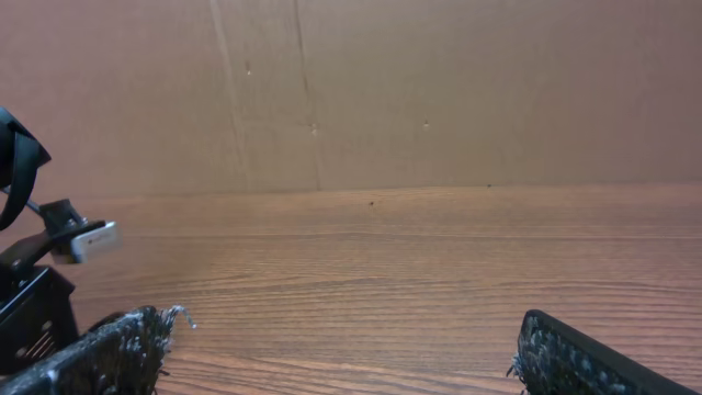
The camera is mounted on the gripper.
[request] At what distance from the camera does point <609, 272> appear?
[reply] 14.7 inches
[request] At what distance from the camera does point <602, 168> appear?
[reply] 22.0 inches
[request] At what distance from the camera does point <176, 367> appear?
[reply] 12.7 inches
[request] At what distance from the camera does point <461, 89> appear?
[reply] 21.7 inches
[request] At what distance from the camera does point <137, 102> appear?
[reply] 25.9 inches
